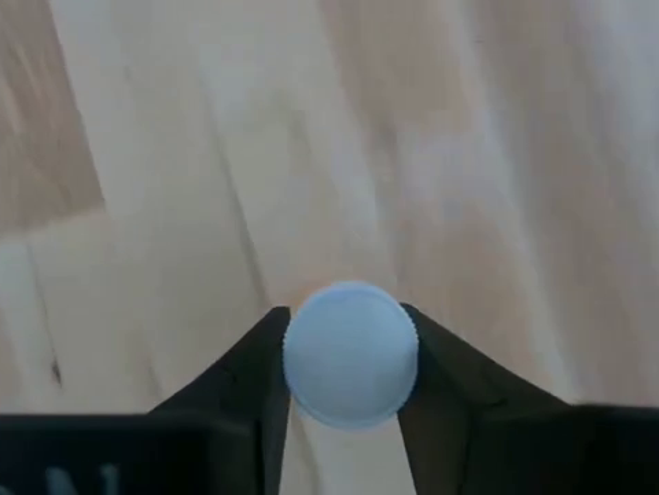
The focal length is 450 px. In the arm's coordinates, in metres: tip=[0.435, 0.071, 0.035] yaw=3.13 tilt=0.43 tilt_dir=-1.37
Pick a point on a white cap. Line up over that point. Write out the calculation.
White cap: pixel (349, 337)
Going straight down, the gripper lands at: (336, 326)
Gap right in the image: about 0.003 m
Gap up in the image: about 0.000 m
Image right, in the arm's axes = (cos(yaw), sin(yaw)) = (cos(3.13), sin(3.13)) = (-1.000, 0.012)
Image up, in the arm's axes = (-sin(yaw), cos(yaw)) = (-0.012, -1.000)
Move = gap right * image right + gap up * image up = 0.003 * (-1.000, 0.012) + 0.000 * (-0.012, -1.000) = (-0.003, 0.000) m
Target = tip + move = (0.435, 0.071) + (-0.003, 0.000) = (0.432, 0.071) m
Distance to move = sqrt((-0.003)^2 + 0.000^2) = 0.003 m
Lined up already (within 0.02 m)? 0.003 < 0.02, so yes
